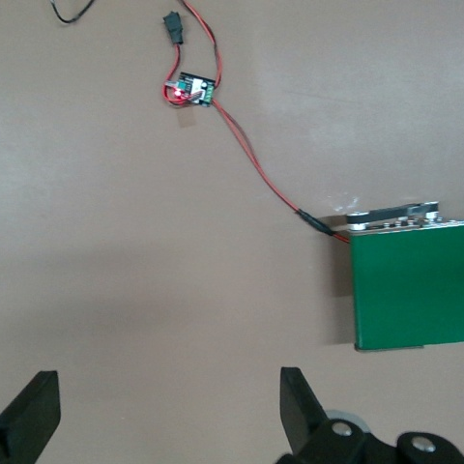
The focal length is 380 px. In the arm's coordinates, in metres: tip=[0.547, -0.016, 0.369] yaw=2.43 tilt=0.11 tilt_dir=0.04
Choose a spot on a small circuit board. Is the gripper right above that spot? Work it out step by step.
Small circuit board: pixel (190, 84)
Going straight down, the gripper lands at: (210, 236)
Offset right in the image ≈ -0.022 m
Offset up in the image ≈ 0.206 m
Image right, in the arm's axes = (cos(yaw), sin(yaw)) = (cos(2.43), sin(2.43)) = (-0.757, 0.653)
Image up, in the arm's axes = (-sin(yaw), cos(yaw)) = (-0.653, -0.757)
Move = offset right × image right + offset up × image up = -0.022 × (-0.757, 0.653) + 0.206 × (-0.653, -0.757) = (-0.118, -0.170) m
Target = tip + move = (0.547, -0.016) + (-0.118, -0.170) = (0.429, -0.186) m
Distance to move = √((-0.118)² + (-0.170)²) = 0.207 m
Lined up (within 0.02 m)? 0.207 ≥ 0.02, so no
